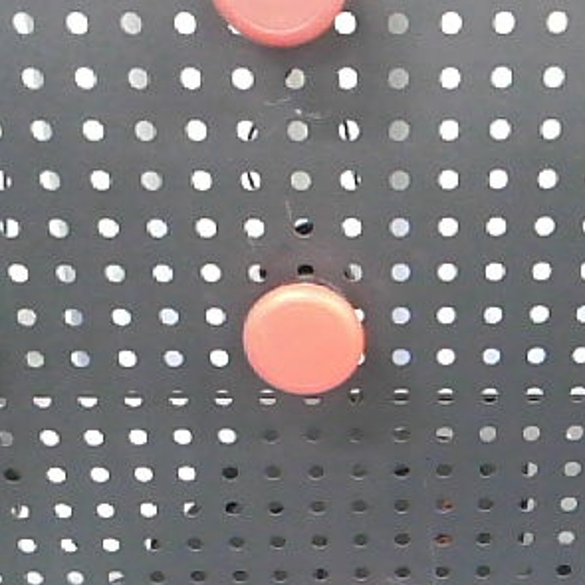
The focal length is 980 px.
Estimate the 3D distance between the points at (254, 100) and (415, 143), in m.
0.05
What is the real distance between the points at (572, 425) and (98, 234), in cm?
17.5
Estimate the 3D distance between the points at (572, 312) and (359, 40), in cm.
11.2
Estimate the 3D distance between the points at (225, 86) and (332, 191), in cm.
4.6
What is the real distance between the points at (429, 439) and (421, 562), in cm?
5.5
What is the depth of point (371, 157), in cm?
30.9
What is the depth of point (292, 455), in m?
0.36
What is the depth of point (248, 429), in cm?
35.1
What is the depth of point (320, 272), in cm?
32.5
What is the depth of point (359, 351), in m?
0.31
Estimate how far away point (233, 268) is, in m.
0.32
